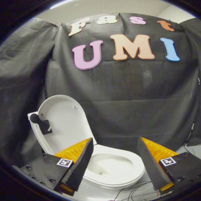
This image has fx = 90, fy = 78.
(1) What's the range from the camera to the surface at (154, 114) in inches? A rough figure will do.
Solution: about 26 inches
(2) What's the range from the camera to the surface at (125, 76) in inches? A rough figure will do.
Solution: about 27 inches
(3) What's the range from the camera to the surface at (90, 80) in inches? A rough figure will do.
Solution: about 30 inches
